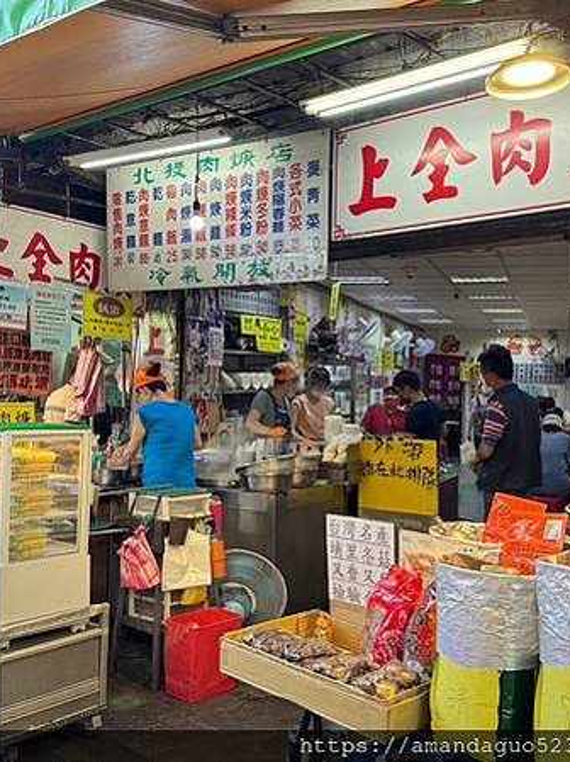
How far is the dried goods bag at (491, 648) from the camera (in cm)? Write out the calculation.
Endpoints: (489, 570), (481, 731)
Real size ≈ 36.5 cm
Apparent size = √((489 − 481)² + (731 − 570)²) = 161 px
Focal length ≈ 770 px
Distance = focal length × real size ÷ apparent size = 770 × 36.5 ÷ 161 = 174.6 cm
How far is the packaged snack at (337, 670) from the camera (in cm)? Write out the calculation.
Endpoints: (302, 665), (371, 665)
Real size ≈ 18.4 cm
Apparent size = 371 − 302 = 69 px
Distance = focal length × real size ÷ apparent size = 770 × 18.4 ÷ 69 = 205.3 cm
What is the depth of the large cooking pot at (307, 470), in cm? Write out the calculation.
Endpoints: (303, 453), (303, 487)
Real size ≈ 25.1 cm
Apparent size = 487 − 453 = 34 px
Distance = focal length × real size ÷ apparent size = 770 × 25.1 ÷ 34 = 568.4 cm
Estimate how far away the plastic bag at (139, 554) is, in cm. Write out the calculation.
Endpoints: (139, 526), (143, 591)
Real size ≈ 38.3 cm
Apparent size = √((143 − 139)² + (591 − 526)²) = 65 px
Distance = focal length × real size ÷ apparent size = 770 × 38.3 ÷ 65 = 453.7 cm
